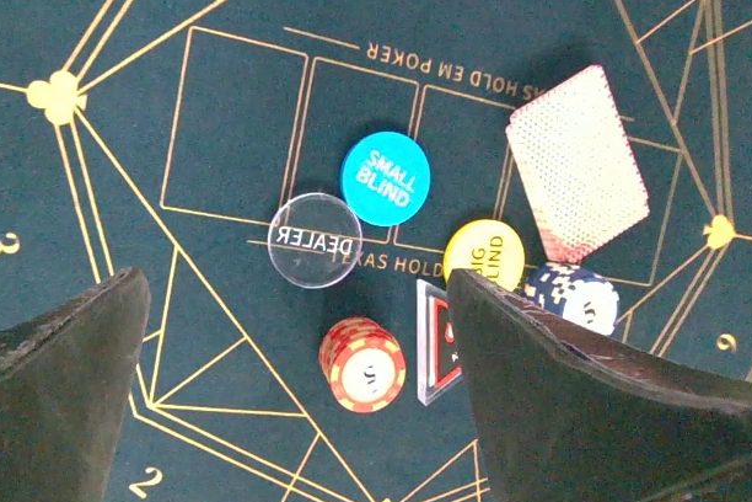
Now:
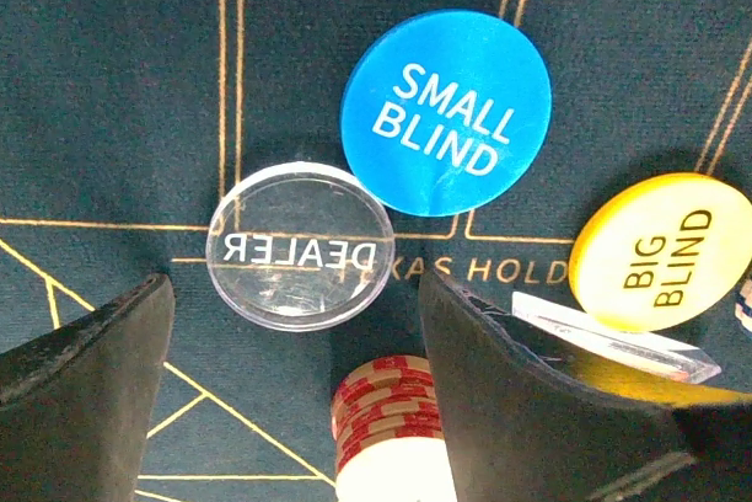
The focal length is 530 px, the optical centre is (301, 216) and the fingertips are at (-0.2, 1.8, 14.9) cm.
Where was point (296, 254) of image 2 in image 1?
[312, 241]
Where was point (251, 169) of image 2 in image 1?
[296, 194]
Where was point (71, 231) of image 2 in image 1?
[198, 218]
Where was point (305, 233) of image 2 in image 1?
[318, 230]
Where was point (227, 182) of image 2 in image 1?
[284, 200]
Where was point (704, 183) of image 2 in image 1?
[497, 223]
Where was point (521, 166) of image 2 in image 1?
[419, 204]
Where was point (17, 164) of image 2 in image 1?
[183, 177]
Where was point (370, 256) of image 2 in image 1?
[348, 247]
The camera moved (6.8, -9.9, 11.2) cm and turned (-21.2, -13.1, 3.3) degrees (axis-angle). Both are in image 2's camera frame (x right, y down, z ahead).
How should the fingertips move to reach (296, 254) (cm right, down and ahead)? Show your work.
Same point in image 1: (312, 241)
Lens distortion: small
Without the rotation = (312, 241) rotated by (21.2, 13.1, -3.3) degrees = (437, 31)
Parallax in y = 31 − 254 = -223 px
Pixels from centre = 31 − 216 = -185 px
Depth = (focal length × move down − pixels from centre × move ahead) / parallax = (530 × (-9.9) − (-185) × 11.2) / (-223) = (-5247 − (-2072)) / (-223) = -3175 / (-223) = 14.2 cm
Right of the camera = (x − centre x) × depth / focal length = (296 − 301) × 14.2 / 530 = -0.1 cm
Down from the camera = (y − centre y) × depth / focal length = (254 − 216) × 14.2 / 530 = 1.0 cm
From the fingertips = (right, down, depth) − fingertips = (-0.1, 1.0, 14.2) − (-0.2, 1.8, 14.9) = (0.1, -0.8, -0.7) cm
Between the fingers? yes
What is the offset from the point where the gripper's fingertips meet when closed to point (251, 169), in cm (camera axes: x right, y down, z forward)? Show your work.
Same point in image 1: (296, 194)
Lens distortion: small
Without the rotation = (296, 194) rotated by (21.2, 13.1, -3.3) degrees = (418, -23)
Parallax in y = -23 − 169 = -192 px
Pixels from centre = -23 − 216 = -239 px
Depth = (focal length × move down − pixels from centre × move ahead) / parallax = (530 × (-9.9) − (-239) × 11.2) / (-192) = (-5247 − (-2676.8)) / (-192) = -2570.2 / (-192) = 13.4 cm
Right of the camera = (x − centre x) × depth / focal length = (251 − 301) × 13.4 / 530 = -1.3 cm
Down from the camera = (y − centre y) × depth / focal length = (169 − 216) × 13.4 / 530 = -1.2 cm
From the fingertips = (right, down, depth) − fingertips = (-1.3, -1.2, 13.4) − (-0.2, 1.8, 14.9) = (-1.1, -3.0, -1.5) cm
Between the fingers? no
